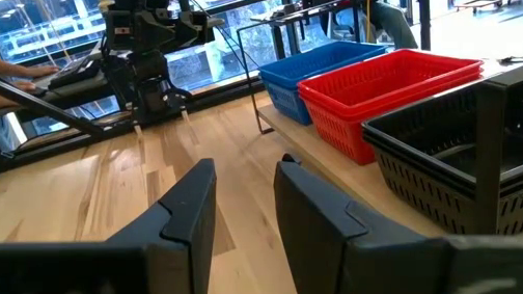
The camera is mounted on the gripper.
Distance, please: fingertips to the red basket seen at [359, 91].
[A] 380 mm
[B] 257 mm
[A]
What direction, left or right, puts the gripper in line with the black basket seen at [429, 137]?
[A] right
[B] left
[A]
What is the remaining forward travel for the fingers to reach the black basket seen at [429, 137]?
[A] 106 mm
[B] 38 mm
[C] 63 mm
[D] 178 mm
[D]
